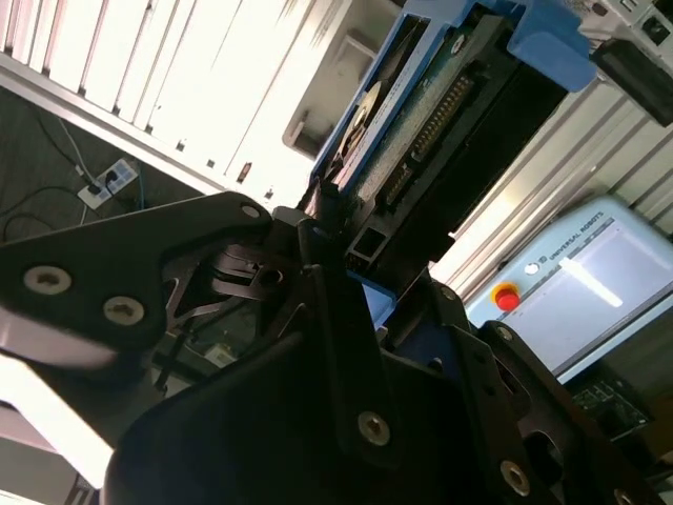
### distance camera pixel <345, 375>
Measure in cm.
7.2 centimeters

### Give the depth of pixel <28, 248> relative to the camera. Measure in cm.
6.9 centimeters

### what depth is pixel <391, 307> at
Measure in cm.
12.4 centimeters

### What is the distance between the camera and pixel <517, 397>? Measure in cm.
10.5 centimeters

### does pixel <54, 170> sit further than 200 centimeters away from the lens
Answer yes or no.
No

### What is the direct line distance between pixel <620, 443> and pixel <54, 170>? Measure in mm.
2634 millimeters

